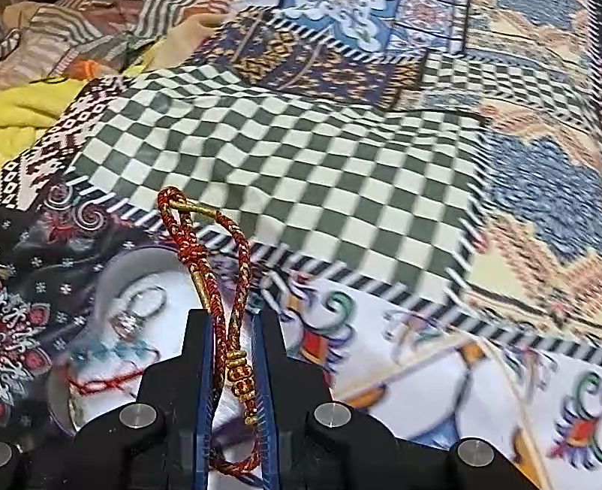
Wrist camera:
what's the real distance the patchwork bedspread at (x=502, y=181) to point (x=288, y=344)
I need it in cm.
~15.8 centimetres
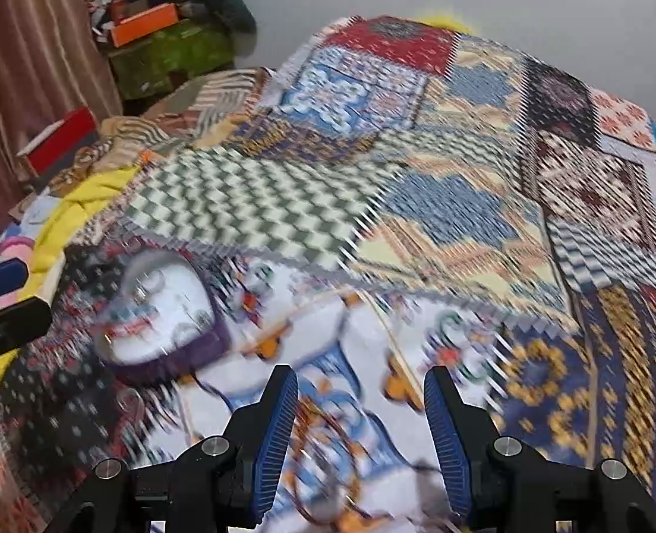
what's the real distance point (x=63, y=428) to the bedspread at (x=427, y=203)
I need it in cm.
~34.6 centimetres
